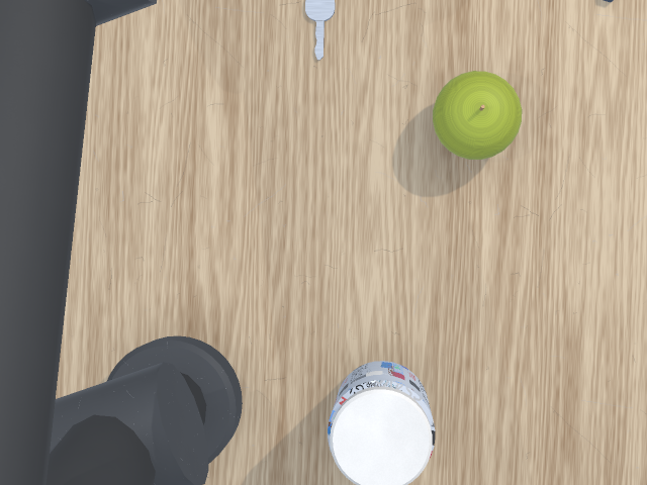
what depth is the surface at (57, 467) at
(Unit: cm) Somewhere near 41.2 centimetres.
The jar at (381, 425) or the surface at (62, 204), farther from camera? The jar at (381, 425) is more distant.
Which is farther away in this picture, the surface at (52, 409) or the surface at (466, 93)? The surface at (466, 93) is the farther one.
